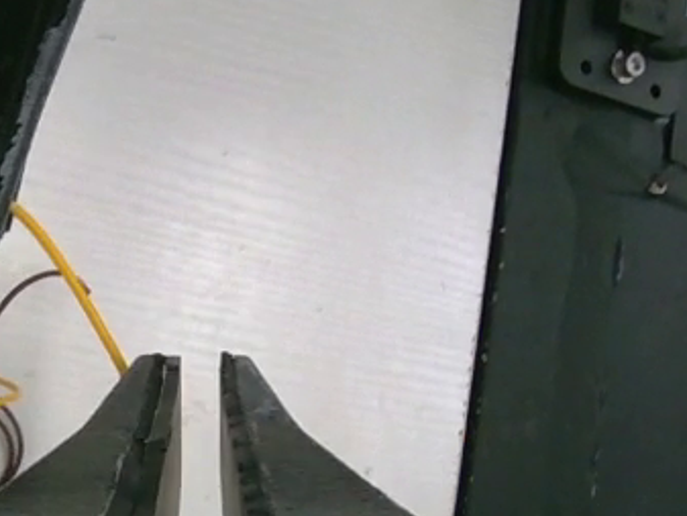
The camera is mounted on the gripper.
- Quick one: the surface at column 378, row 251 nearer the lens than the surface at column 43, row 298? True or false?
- false
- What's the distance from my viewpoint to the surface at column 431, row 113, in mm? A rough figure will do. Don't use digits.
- three hundred sixty millimetres
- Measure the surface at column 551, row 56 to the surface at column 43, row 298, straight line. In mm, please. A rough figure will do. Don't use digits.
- two hundred thirty-eight millimetres
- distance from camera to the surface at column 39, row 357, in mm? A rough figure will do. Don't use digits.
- two hundred eighty millimetres
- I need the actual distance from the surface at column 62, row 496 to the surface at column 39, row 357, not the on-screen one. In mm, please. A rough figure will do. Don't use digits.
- two hundred fourteen millimetres
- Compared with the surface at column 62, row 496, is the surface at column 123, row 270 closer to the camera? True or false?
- false
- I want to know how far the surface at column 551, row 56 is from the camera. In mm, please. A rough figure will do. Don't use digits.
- three hundred eighty-nine millimetres
